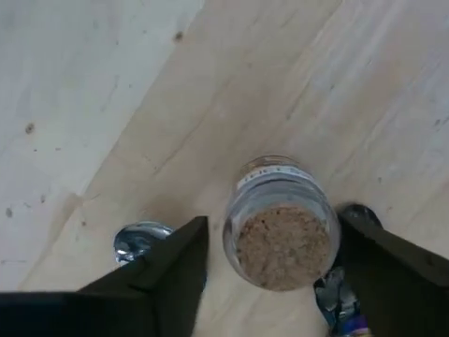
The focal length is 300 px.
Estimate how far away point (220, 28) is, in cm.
13.2
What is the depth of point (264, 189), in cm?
10.0
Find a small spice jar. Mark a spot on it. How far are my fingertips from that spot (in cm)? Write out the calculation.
Where the fingertips would meet: pixel (271, 224), depth ≈ 11.0 cm
Small spice jar: pixel (281, 227), depth ≈ 9.4 cm
Forward = object depth − fingertip depth = 9.4 − 11.0 = -1.6 cm
Right of the fingertips ≈ 0.2 cm
Down from the fingertips ≈ -0.2 cm
Straight-line distance = √(forward² + right² + down²) = √((-1.6)² + 0.2² + (-0.2)²) = 1.6 cm
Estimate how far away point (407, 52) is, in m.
0.132
